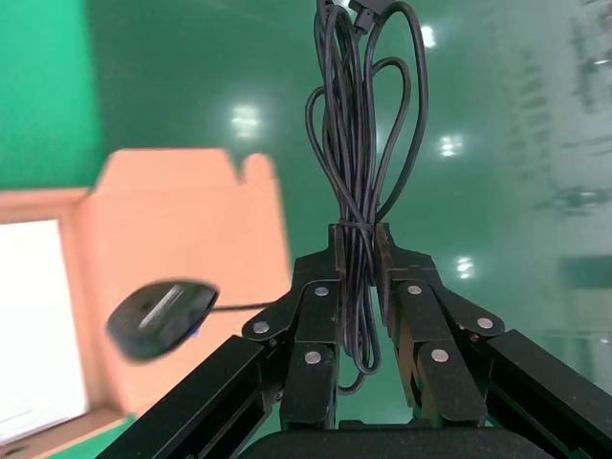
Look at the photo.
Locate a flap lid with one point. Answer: 184,225
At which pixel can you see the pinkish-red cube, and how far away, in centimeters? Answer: not in this picture
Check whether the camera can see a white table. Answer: no
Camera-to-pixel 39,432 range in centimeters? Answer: 41.6 cm
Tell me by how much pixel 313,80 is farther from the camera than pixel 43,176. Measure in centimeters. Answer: 29.2 cm
